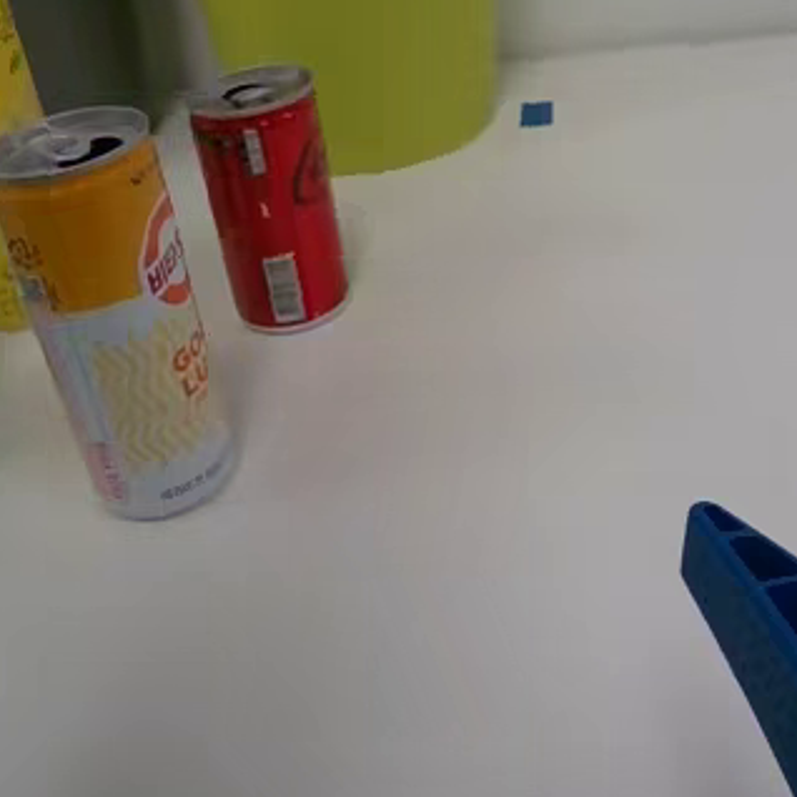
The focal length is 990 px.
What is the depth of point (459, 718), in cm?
25.6
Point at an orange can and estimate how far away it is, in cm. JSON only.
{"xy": [121, 317], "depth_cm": 29.9}
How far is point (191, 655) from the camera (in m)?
0.288
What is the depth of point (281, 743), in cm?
25.8
